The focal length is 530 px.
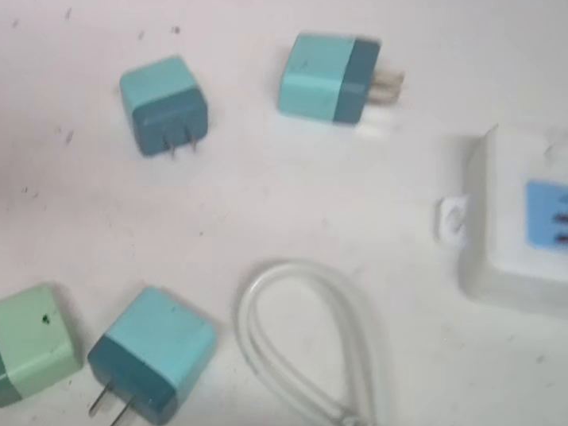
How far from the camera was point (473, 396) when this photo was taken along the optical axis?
0.843ft

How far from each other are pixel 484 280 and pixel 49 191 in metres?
0.222

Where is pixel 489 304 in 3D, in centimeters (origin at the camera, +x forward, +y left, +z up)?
(28.3, -8.8, -4.2)

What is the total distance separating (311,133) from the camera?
1.107 ft

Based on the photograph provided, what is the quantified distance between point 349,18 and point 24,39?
8.71 inches

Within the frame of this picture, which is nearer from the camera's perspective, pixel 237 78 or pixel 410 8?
pixel 237 78

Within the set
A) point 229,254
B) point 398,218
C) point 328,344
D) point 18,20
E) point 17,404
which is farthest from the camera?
point 18,20

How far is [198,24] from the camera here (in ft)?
1.274

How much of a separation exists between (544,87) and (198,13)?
208 mm

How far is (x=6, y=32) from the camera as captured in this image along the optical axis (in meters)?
0.373

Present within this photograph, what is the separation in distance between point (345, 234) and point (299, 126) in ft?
0.244

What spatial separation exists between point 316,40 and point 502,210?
0.440 ft

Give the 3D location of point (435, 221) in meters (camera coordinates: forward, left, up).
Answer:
(0.309, -0.070, -0.006)

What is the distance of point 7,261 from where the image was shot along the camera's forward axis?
266 millimetres

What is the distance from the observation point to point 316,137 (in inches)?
13.25

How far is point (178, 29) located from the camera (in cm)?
38.4

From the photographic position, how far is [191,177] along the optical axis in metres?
0.312

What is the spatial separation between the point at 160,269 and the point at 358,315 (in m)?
0.098

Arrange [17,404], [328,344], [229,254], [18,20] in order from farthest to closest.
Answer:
[18,20]
[229,254]
[328,344]
[17,404]

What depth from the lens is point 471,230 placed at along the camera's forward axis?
0.290 m

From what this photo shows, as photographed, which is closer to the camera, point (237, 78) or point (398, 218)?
point (398, 218)

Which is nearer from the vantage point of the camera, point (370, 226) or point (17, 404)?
point (17, 404)

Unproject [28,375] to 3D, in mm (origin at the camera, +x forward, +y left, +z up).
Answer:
(211, 110, -66)
